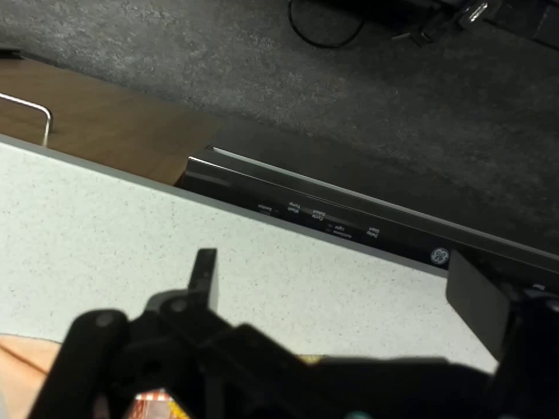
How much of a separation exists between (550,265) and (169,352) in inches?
22.62

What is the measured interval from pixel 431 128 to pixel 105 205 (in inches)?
45.63

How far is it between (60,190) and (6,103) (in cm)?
26.0

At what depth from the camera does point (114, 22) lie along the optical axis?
1.274 m

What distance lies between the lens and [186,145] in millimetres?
713

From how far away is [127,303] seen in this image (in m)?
0.472

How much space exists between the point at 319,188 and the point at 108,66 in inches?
40.84

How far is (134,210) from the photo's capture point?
1.443 ft

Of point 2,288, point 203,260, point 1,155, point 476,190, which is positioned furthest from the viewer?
point 476,190

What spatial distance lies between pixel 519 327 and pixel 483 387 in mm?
26

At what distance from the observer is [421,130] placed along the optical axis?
136.7cm

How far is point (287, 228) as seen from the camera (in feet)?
1.481

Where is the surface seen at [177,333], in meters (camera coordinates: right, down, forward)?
(-0.025, 0.031, 0.104)

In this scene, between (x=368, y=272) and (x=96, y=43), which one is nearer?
(x=368, y=272)

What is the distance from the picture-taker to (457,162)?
139.7 centimetres

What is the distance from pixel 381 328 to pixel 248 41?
1.050 metres

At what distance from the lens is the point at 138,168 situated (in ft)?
1.658

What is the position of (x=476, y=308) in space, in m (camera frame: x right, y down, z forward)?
(0.063, 0.032, 0.144)

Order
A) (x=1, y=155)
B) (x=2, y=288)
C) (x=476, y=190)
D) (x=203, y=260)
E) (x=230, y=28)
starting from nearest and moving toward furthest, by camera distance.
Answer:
(x=203, y=260) → (x=1, y=155) → (x=2, y=288) → (x=230, y=28) → (x=476, y=190)

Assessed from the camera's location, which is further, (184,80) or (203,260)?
(184,80)

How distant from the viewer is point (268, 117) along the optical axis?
135.7 centimetres

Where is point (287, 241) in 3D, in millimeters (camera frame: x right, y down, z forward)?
(8, 34, 451)

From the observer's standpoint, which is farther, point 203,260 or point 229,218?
point 229,218
